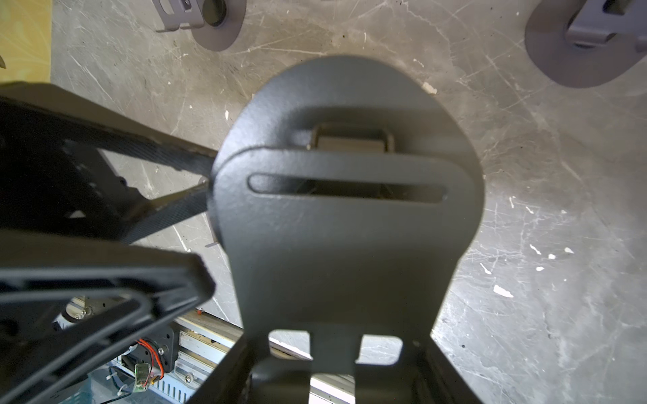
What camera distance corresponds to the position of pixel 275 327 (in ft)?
0.224

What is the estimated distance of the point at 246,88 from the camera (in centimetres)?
27.8

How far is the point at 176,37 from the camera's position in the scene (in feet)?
1.001

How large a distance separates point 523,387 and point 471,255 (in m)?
0.121

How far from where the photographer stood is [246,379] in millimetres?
65

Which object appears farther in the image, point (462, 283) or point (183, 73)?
point (183, 73)

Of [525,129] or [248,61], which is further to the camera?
[248,61]

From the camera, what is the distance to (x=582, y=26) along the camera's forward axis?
0.147 m

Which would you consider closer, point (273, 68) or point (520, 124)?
point (520, 124)

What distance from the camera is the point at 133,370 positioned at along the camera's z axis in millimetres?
362

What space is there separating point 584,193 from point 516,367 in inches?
6.18

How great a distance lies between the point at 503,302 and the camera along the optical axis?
8.31 inches

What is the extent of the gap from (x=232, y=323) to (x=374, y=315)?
0.307 metres

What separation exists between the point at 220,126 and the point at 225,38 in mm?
101

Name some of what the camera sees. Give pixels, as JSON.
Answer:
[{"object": "phone stand", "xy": [349, 228]}]

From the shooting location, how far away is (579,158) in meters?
0.189

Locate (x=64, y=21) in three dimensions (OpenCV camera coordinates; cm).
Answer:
(-43.3, -27.5, 37.0)

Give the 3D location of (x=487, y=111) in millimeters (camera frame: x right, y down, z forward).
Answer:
(142, -78, 206)
